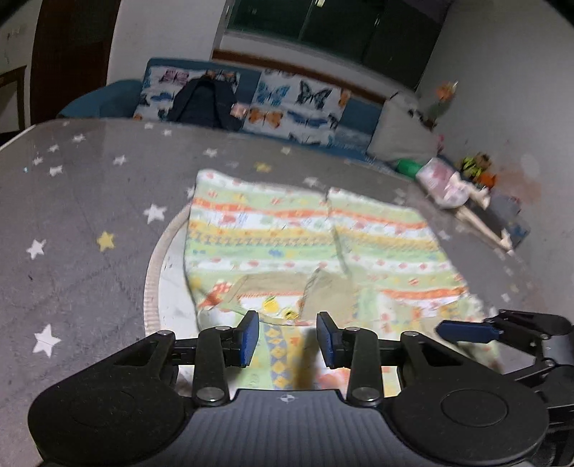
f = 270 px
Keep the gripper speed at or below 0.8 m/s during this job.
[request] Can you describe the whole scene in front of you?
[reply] A pale cloth with colourful stripes and small patterns lies on a grey surface printed with stars, with my black gripper in the foreground. Behind it is a blue sofa with patterned cushions and a black item on it. Colourful clutter sits on the right, and another black device pokes in at the right edge.
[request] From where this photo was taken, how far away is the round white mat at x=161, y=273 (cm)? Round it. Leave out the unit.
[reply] 20
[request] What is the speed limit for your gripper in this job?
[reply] 0.8 m/s
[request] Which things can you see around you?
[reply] Striped cloth, star-printed surface, black gripper, blue sofa, patterned cushions, colourful clutter
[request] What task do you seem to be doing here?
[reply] Handling or folding a cloth
